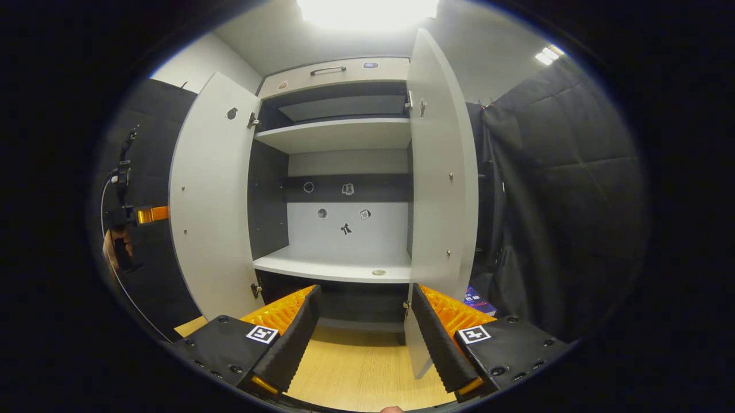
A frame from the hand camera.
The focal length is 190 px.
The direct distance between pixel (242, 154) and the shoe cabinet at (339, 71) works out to 0.412 meters.
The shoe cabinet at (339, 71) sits 0.412 meters from the camera.
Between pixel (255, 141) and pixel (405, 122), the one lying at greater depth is pixel (255, 141).
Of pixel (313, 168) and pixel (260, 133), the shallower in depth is pixel (260, 133).
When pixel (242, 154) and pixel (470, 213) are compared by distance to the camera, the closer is pixel (470, 213).
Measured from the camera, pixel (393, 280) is 0.438 meters away.
